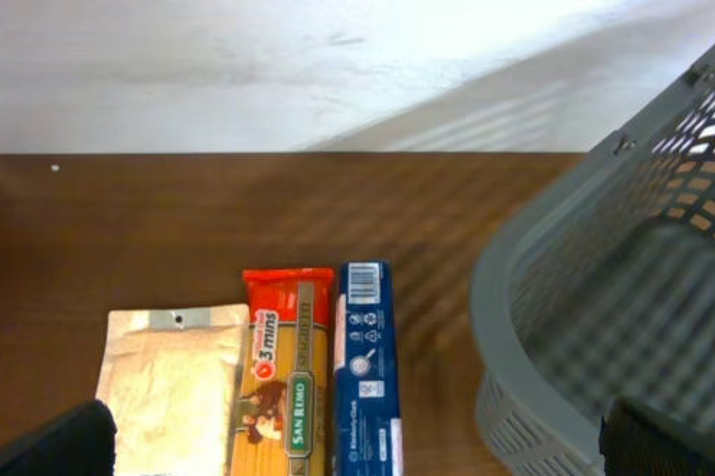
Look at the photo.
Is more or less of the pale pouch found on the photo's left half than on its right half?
more
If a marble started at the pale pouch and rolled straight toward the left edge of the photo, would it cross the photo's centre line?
no
